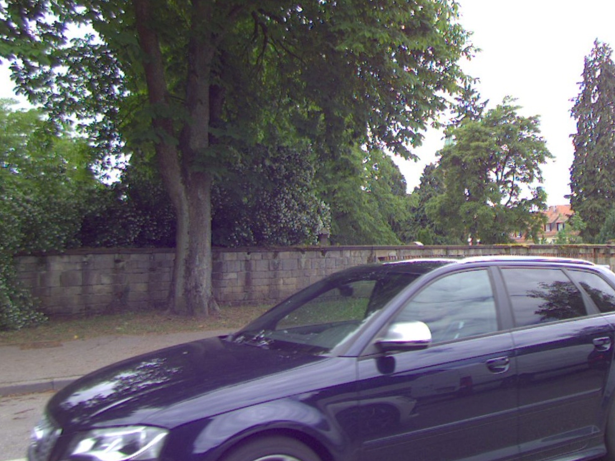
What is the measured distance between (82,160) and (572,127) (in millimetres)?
49008

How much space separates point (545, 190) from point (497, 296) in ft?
195

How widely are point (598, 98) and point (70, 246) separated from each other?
5145 cm

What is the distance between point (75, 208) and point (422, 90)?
8254 millimetres

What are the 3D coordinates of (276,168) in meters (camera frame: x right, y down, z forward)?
(-0.73, -1.51, 15.60)

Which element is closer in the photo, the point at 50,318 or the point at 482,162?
the point at 50,318

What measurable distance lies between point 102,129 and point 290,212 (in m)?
5.60

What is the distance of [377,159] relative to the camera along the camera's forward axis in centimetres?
3963

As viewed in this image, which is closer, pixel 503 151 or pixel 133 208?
pixel 133 208

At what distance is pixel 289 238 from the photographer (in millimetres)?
16564

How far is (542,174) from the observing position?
177 feet

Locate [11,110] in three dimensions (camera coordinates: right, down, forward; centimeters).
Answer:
(-2501, -984, 5489)

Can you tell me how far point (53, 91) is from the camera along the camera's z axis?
627 inches

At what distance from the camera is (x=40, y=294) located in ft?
43.1

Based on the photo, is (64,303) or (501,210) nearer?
(64,303)

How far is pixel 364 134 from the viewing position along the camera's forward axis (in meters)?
15.3

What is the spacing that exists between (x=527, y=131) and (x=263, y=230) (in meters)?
45.5

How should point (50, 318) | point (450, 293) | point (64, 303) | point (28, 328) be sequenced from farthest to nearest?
point (64, 303), point (50, 318), point (28, 328), point (450, 293)

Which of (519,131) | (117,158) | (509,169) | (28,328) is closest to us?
(28,328)

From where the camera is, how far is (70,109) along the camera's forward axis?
17.2m

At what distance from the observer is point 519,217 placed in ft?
190

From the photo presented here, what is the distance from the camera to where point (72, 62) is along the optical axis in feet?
50.0

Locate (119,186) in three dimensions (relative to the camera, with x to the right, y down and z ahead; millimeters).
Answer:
(-4499, -1022, 15386)
